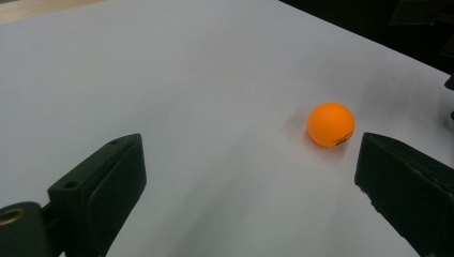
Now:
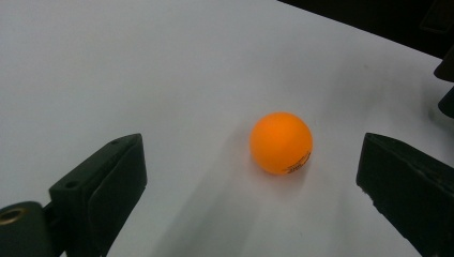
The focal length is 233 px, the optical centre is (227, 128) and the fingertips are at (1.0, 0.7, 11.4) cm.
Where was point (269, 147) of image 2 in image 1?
[323, 124]
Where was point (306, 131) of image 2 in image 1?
[351, 116]
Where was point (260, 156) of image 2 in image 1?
[314, 131]
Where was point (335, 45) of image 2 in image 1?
[368, 60]
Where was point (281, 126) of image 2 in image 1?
[332, 112]
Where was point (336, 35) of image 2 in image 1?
[369, 52]
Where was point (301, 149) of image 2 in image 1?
[346, 128]
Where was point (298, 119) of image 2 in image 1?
[345, 108]
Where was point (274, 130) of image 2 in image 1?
[328, 113]
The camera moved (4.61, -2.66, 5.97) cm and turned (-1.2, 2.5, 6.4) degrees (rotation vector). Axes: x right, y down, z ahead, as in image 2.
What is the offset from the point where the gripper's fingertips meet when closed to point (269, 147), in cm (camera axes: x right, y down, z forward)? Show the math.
Match in image 1: (323, 124)
Lens distortion: small
Corrected for the turn = (323, 124) rotated by (1.2, -2.5, -6.4) degrees = (310, 109)
Shift in x = 310 - 269 = 41 px
Pixels from centre = 310 - 227 = 83 px
Depth = (focal length * move right - pixels from centre * move ahead) / shift = (233 * 4.61 - 83 * 5.97) / 41 = (1074.13 - 495.51) / 41 = 578.62 / 41 = 14.1 cm
Right of the camera = (x - centre x) * depth / focal length = (269 - 227) * 14.1 / 233 = 2.5 cm
Down from the camera = (y - centre y) * depth / focal length = (147 - 128) * 14.1 / 233 = 1.1 cm
Offset = (right, down, depth) - fingertips = (2.5, 1.1, 14.1) - (1.0, 0.7, 11.4) = (1.5, 0.4, 2.7) cm
Between the fingers? no
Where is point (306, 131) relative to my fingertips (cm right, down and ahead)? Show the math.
Match in image 1: (351, 116)
Lens distortion: small
Corrected for the turn = (351, 116) rotated by (1.2, -2.5, -6.4) degrees = (336, 98)
Shift in y = 98 - 131 = -33 px
Pixels from centre = 98 - 128 = -30 px
Depth = (focal length * move down - pixels from centre * move ahead) / shift = (233 * (-2.66) - (-30) * 5.97) / (-33) = (-619.78 - (-179.1)) / (-33) = -440.68 / (-33) = 13.4 cm
Right of the camera = (x - centre x) * depth / focal length = (306 - 227) * 13.4 / 233 = 4.5 cm
Down from the camera = (y - centre y) * depth / focal length = (131 - 128) * 13.4 / 233 = 0.2 cm
Offset = (right, down, depth) - fingertips = (4.5, 0.2, 13.4) - (1.0, 0.7, 11.4) = (3.5, -0.5, 2.0) cm
Between the fingers? no
